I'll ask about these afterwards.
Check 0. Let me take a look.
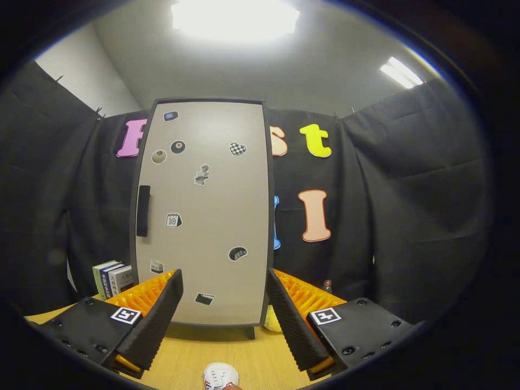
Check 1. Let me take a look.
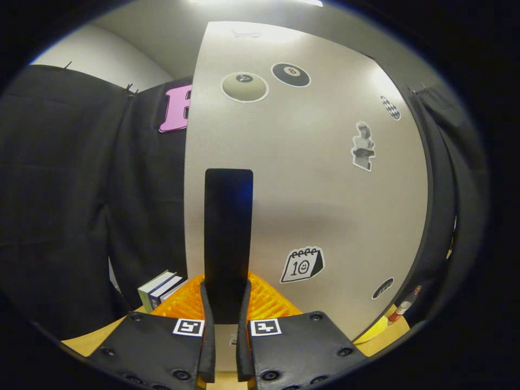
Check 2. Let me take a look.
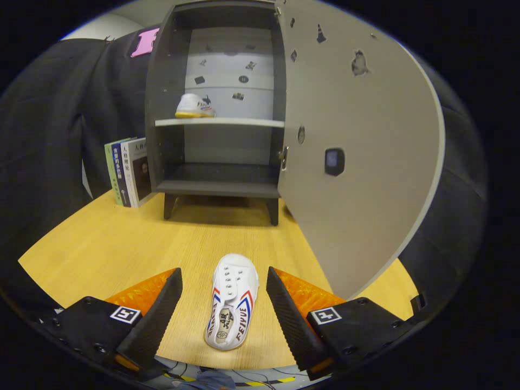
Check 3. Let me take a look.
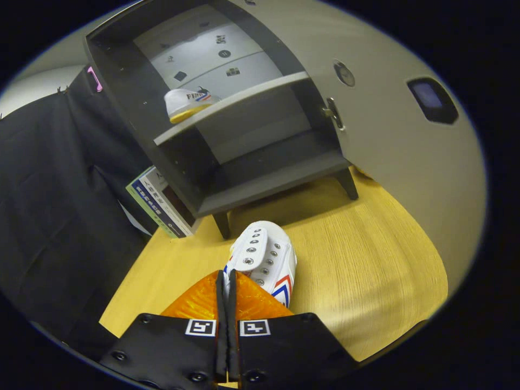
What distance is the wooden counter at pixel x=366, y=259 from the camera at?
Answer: The depth of the wooden counter at pixel x=366, y=259 is 232 mm.
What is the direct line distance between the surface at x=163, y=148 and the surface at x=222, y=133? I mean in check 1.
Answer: The 3D distance between the surface at x=163, y=148 and the surface at x=222, y=133 comes to 688 mm.
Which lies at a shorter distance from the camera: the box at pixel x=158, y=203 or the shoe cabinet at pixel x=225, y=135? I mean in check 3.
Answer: Comparing how far the box at pixel x=158, y=203 and the shoe cabinet at pixel x=225, y=135 are from the camera, the nearer is the box.
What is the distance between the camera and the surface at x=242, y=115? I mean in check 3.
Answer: From where the picture was taken, the surface at x=242, y=115 is about 477 mm away.
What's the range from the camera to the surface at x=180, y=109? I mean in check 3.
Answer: The surface at x=180, y=109 is at a depth of 237 mm.
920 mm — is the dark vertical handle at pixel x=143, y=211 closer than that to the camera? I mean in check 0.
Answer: yep
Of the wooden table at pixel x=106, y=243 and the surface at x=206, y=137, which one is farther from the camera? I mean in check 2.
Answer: Ranking the surface at x=206, y=137 and the wooden table at pixel x=106, y=243 by depth, the farther comes out as the surface at x=206, y=137.
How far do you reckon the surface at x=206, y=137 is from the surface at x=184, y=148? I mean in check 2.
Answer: The distance from the surface at x=206, y=137 to the surface at x=184, y=148 is 90 mm.
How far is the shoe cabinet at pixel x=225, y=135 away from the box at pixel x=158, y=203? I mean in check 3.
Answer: The shoe cabinet at pixel x=225, y=135 and the box at pixel x=158, y=203 are 308 mm apart.
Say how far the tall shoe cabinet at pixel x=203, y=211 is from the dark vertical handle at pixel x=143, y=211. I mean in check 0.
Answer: The Euclidean distance from the tall shoe cabinet at pixel x=203, y=211 to the dark vertical handle at pixel x=143, y=211 measures 160 mm.
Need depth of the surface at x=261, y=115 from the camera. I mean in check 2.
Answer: In camera coordinates, the surface at x=261, y=115 has a depth of 589 mm.
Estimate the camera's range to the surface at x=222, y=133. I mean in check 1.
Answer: Measured from the camera, the surface at x=222, y=133 is 154 mm away.
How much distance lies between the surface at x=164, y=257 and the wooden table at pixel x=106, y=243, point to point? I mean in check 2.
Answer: A string stretched from the surface at x=164, y=257 to the wooden table at pixel x=106, y=243 would measure 169 mm.
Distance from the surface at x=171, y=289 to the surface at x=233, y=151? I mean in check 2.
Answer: The surface at x=233, y=151 and the surface at x=171, y=289 sit about 573 mm from each other.
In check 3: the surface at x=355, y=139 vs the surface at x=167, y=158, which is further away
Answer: Of the surface at x=355, y=139 and the surface at x=167, y=158, the camera is farther from the surface at x=167, y=158.
